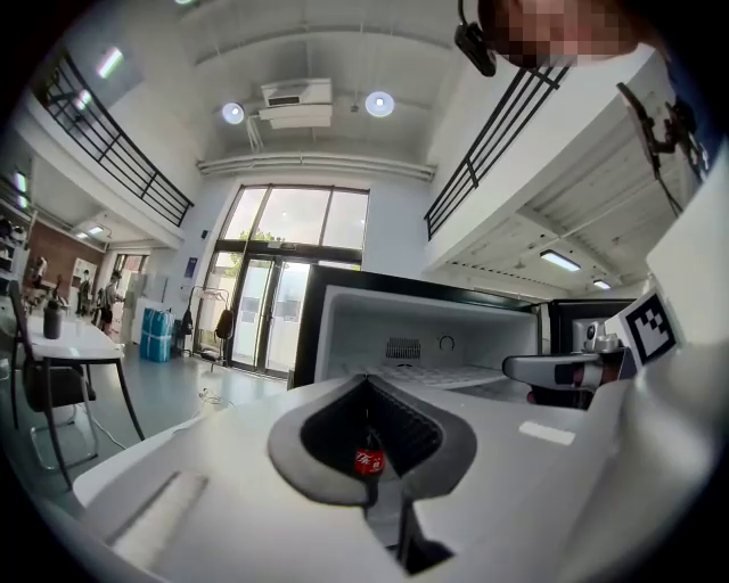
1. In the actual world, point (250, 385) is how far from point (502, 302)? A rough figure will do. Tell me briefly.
About 3.2 metres, straight-line.
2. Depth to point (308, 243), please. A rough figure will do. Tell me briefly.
Roughly 3.4 metres.
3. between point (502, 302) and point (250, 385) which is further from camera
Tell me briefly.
I'd go with point (250, 385).
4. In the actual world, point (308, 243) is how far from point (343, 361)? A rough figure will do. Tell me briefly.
I'd say 3.5 metres.
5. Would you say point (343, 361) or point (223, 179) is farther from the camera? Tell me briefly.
Point (223, 179), it's more distant.
